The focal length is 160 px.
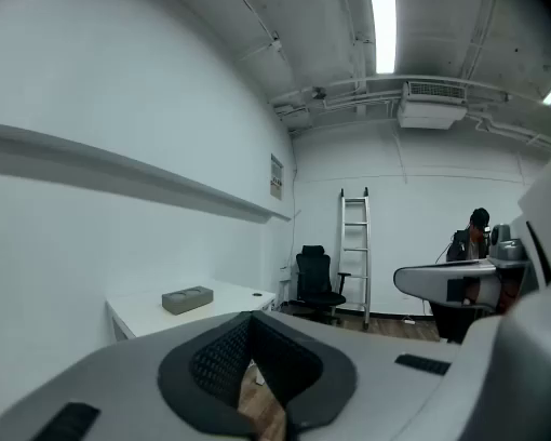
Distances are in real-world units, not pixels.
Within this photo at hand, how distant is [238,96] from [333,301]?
2.515 metres

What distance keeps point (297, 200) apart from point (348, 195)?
33.78 inches

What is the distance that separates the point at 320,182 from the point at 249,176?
159.9cm

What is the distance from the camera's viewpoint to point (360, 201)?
2.494m

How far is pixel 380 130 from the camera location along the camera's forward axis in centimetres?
249.9

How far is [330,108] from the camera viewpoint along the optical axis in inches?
93.91

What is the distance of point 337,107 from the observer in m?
2.333

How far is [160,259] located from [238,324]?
1097 millimetres

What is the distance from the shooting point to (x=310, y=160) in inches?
116.05

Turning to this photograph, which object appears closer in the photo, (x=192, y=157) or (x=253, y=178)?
(x=192, y=157)

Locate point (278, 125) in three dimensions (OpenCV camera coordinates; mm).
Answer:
(76, -1533, 2488)

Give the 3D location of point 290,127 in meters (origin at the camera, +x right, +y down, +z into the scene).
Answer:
(0.305, -1.739, 2.871)

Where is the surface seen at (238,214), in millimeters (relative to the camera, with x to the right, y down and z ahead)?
(-400, -67, 1727)

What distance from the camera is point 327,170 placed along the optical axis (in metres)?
2.800

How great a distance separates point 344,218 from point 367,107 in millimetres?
2143

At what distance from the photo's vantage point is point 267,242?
2257mm

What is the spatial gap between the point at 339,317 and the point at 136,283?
2624 millimetres

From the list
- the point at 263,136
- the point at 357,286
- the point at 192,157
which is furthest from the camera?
the point at 357,286

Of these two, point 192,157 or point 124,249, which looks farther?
point 192,157

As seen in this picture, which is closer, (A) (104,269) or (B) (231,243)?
(A) (104,269)

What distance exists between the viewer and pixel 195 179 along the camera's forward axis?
998 mm

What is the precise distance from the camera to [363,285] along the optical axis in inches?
90.76

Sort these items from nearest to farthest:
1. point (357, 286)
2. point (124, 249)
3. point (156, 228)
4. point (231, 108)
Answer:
point (124, 249), point (156, 228), point (231, 108), point (357, 286)
